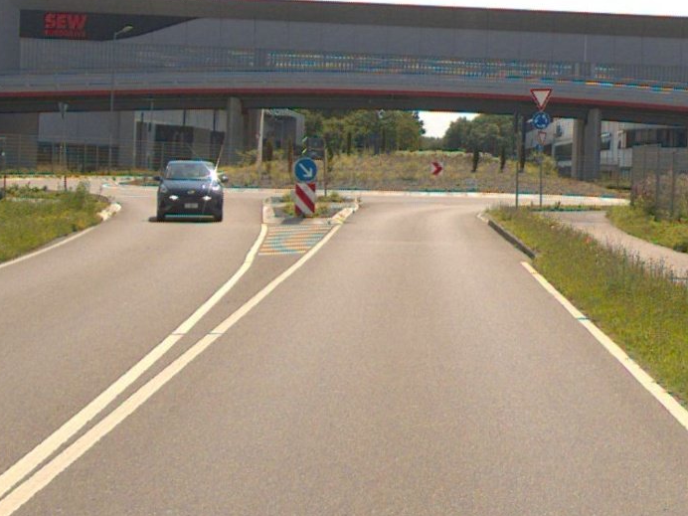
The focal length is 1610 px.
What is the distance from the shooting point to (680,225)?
117 ft

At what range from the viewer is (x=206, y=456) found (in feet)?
27.5

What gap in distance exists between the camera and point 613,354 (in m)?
13.0

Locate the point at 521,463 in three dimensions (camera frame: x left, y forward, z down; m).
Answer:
(-0.91, 8.26, 1.01)

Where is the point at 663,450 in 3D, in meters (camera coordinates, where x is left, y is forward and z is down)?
(-1.72, 8.58, 0.99)

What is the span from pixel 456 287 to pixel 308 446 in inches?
444

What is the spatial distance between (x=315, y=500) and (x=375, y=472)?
628mm

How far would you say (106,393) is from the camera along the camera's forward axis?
10722 mm

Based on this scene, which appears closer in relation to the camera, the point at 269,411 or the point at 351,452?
the point at 351,452

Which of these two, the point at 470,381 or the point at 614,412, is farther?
the point at 470,381

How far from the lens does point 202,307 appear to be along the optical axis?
17135 millimetres

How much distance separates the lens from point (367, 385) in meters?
11.1

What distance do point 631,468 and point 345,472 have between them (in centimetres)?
144

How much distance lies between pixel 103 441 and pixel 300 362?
3649 mm

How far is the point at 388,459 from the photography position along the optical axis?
844cm

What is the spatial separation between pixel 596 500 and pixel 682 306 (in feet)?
30.5

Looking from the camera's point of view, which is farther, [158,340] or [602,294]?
[602,294]

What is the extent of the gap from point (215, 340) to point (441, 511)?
7117 mm

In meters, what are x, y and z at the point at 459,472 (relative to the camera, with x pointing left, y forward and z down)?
(-0.58, 8.04, 1.02)

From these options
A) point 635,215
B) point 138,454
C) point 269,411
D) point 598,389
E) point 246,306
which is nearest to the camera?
point 138,454

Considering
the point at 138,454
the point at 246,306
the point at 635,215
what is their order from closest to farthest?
the point at 138,454
the point at 246,306
the point at 635,215

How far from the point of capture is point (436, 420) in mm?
9580

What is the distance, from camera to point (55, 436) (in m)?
9.12
